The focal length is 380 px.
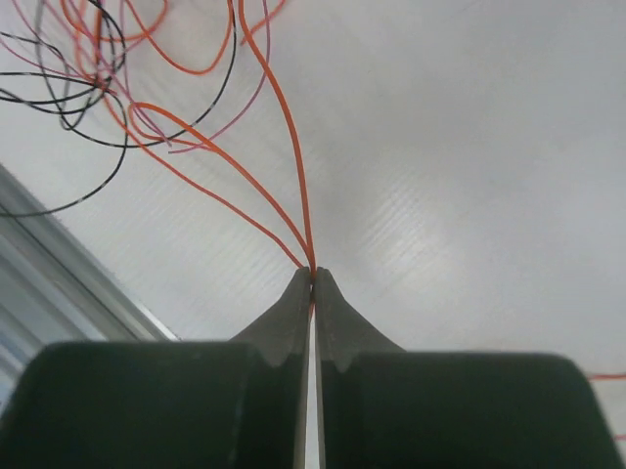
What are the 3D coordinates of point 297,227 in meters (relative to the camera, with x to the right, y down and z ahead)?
(-0.010, -0.006, 0.242)

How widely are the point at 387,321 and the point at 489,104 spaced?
14.8 cm

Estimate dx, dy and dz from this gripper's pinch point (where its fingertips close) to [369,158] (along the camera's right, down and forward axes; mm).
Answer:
(35, -65, 83)

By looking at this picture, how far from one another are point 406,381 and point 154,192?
0.799ft

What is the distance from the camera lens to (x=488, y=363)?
0.103 ft

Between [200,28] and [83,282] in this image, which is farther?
[83,282]

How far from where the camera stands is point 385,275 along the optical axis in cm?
24.3

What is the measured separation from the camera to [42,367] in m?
0.031

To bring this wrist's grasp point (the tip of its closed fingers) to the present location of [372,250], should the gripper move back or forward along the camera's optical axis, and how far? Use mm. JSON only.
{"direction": "forward", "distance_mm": 92}

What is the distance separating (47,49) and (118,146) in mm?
70

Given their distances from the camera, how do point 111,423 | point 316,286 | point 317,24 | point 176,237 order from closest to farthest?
point 111,423, point 316,286, point 317,24, point 176,237

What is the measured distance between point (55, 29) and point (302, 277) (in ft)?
0.746

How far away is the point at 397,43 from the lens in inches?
8.72

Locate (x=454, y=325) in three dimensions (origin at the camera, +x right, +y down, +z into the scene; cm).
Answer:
(9.1, 5.8, 24.5)

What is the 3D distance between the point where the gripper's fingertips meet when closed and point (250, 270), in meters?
0.107

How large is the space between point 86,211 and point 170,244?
2.38 inches

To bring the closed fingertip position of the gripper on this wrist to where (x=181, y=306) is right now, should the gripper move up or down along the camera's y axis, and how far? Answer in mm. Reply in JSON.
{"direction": "down", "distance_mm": 30}

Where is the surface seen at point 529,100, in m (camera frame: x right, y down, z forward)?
(0.127, -0.080, 0.221)

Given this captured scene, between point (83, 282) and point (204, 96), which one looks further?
point (83, 282)

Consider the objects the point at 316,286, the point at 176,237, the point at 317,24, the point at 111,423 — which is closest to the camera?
the point at 111,423

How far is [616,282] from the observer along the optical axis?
23.4 cm

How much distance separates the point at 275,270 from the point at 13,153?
187 mm

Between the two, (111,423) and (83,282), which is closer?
(111,423)

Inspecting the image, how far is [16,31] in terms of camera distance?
0.754ft

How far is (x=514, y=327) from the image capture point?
0.795 feet

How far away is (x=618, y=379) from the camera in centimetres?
24.4

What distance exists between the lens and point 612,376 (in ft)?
0.799
